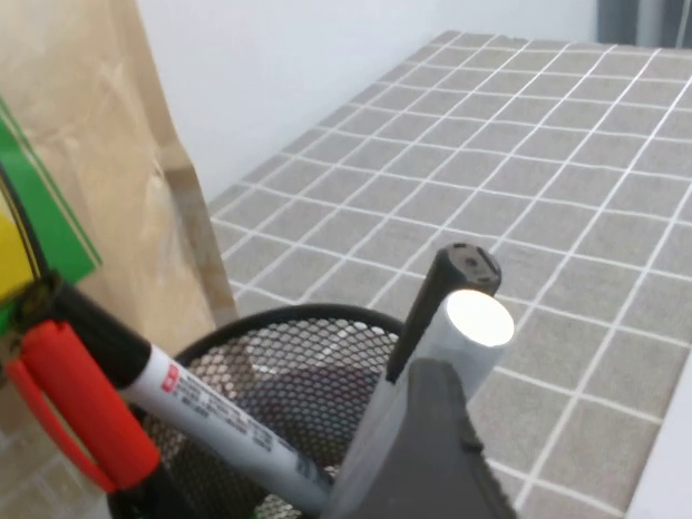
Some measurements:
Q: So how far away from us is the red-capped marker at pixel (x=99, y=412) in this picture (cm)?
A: It's roughly 14.6 centimetres from the lens.
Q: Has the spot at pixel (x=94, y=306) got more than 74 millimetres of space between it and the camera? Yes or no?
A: yes
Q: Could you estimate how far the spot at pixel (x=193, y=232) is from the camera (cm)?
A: Estimated at 23.1 centimetres.
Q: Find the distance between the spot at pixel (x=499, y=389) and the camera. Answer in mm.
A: The depth is 299 millimetres.
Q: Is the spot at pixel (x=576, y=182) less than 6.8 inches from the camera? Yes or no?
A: no
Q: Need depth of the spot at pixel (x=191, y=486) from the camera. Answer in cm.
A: Roughly 20.0 centimetres from the viewpoint.
